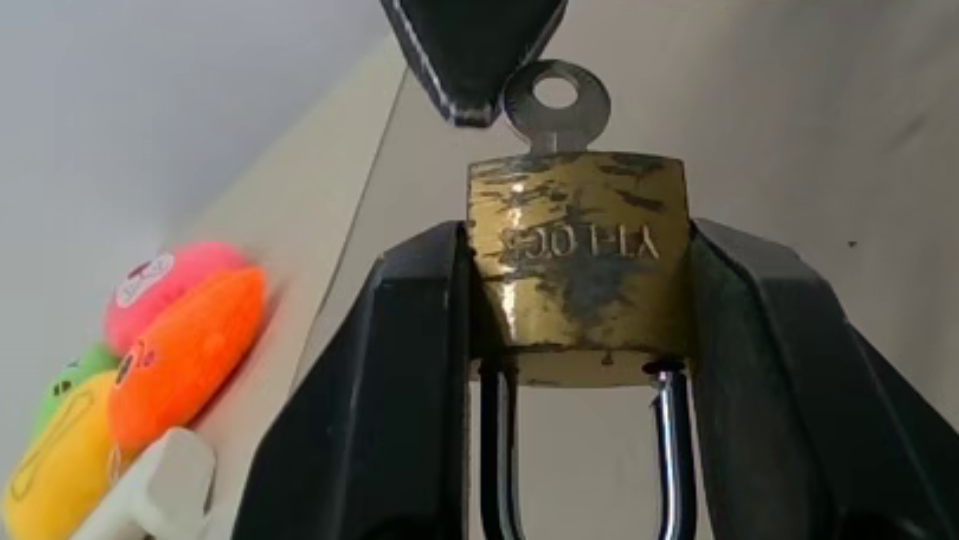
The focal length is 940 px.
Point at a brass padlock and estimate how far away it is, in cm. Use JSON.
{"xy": [578, 233], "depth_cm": 8.9}
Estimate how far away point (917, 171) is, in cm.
19.7
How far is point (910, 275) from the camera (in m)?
0.181
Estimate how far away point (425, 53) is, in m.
0.112
